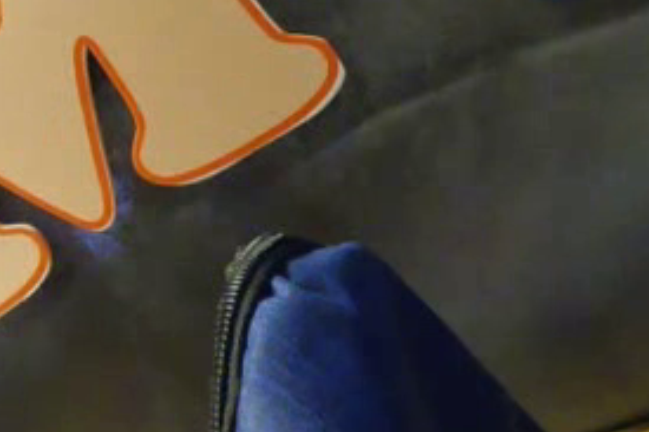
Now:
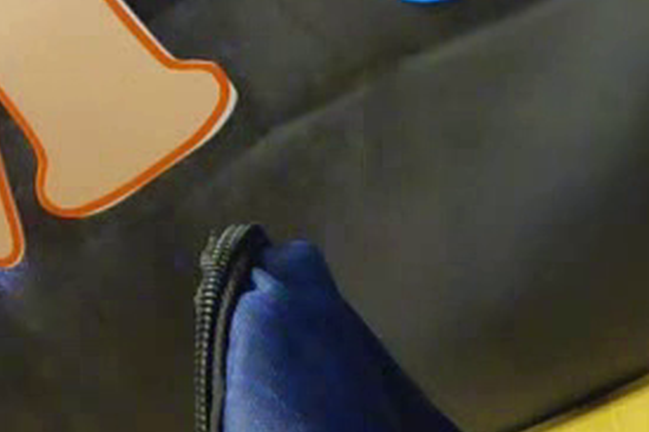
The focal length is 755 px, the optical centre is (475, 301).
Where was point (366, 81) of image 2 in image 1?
[479, 69]
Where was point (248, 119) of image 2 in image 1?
[356, 98]
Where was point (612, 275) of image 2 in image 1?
out of view
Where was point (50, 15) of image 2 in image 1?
out of view
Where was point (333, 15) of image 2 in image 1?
out of view
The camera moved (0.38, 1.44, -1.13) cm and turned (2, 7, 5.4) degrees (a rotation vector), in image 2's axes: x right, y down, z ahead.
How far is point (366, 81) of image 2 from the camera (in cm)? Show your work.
Match in image 1: (479, 69)
Lens distortion: too large to triangulate
Depth ≈ 41.2 cm
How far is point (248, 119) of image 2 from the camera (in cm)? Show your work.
Match in image 1: (356, 98)
Lens distortion: too large to triangulate
Depth ≈ 41.3 cm
